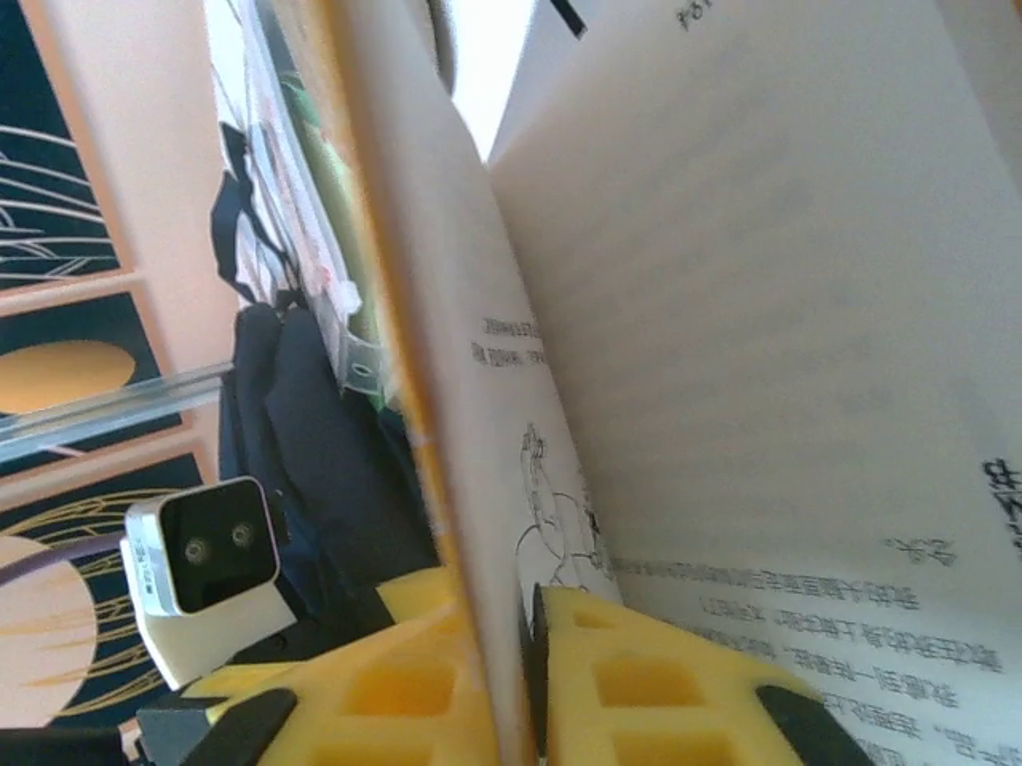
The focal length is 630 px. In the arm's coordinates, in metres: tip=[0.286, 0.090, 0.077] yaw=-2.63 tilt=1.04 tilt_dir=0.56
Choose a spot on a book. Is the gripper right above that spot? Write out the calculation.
Book: pixel (708, 342)
Spot straight below the gripper: (815, 478)
Gap right in the picture ≈ -0.029 m
Gap up in the picture ≈ 0.018 m
Picture right, in the arm's axes = (cos(yaw), sin(yaw)) = (cos(-2.63), sin(-2.63)) = (-0.872, -0.490)
Picture up, in the arm's axes = (-sin(yaw), cos(yaw)) = (0.490, -0.872)
Move = gap right * picture right + gap up * picture up = -0.029 * (-0.872, -0.490) + 0.018 * (0.490, -0.872) = (0.034, -0.001) m
Target = tip + move = (0.286, 0.090) + (0.034, -0.001) = (0.320, 0.089) m
Distance to move = sqrt(0.034^2 + (-0.001)^2) = 0.034 m
Lined up (within 0.02 m)? 0.034 >= 0.02, so no
